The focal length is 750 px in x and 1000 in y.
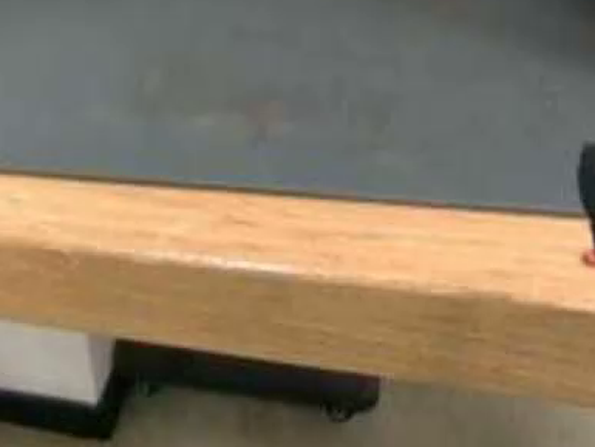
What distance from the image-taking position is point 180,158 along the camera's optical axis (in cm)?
24.7

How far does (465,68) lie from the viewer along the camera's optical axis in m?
0.284

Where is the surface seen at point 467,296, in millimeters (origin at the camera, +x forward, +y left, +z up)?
(201, -43, -14)

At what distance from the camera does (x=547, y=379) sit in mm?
208

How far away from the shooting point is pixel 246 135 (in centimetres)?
25.7

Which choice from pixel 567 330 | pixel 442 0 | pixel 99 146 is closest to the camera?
pixel 567 330

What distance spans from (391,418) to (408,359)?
111.3cm

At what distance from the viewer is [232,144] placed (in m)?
0.252

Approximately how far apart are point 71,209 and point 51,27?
12.8 cm

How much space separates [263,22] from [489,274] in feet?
0.507

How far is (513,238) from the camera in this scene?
0.215 m

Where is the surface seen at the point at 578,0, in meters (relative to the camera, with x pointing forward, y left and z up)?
(0.322, -0.115, 0.070)

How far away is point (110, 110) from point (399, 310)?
12.8 centimetres

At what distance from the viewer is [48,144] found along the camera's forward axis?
0.258 m

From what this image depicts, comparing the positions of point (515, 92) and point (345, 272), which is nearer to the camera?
point (345, 272)

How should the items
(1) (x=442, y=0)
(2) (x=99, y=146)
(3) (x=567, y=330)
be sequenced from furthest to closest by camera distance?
(1) (x=442, y=0)
(2) (x=99, y=146)
(3) (x=567, y=330)

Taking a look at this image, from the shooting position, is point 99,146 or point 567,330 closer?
point 567,330

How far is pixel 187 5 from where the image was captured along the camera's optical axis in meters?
0.343

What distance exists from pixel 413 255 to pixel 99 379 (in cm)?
111.7

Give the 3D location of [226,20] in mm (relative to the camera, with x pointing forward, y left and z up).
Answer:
(329, 32, 67)

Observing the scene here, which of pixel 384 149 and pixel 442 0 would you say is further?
pixel 442 0

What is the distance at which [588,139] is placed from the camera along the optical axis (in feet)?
0.809

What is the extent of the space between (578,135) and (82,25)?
0.209 m
